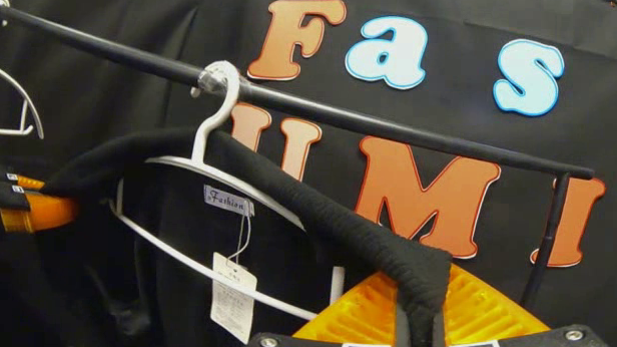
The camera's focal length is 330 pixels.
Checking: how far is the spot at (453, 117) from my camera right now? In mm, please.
I'd say 792 mm.

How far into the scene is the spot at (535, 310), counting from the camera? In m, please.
Close to 0.718 m.

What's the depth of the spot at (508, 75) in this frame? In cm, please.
I'd estimate 72.6 cm.

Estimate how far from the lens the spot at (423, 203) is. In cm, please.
Its depth is about 82.5 cm.

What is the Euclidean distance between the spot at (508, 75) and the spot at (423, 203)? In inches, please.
About 18.9 in apart.

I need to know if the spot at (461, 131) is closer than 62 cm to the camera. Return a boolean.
False

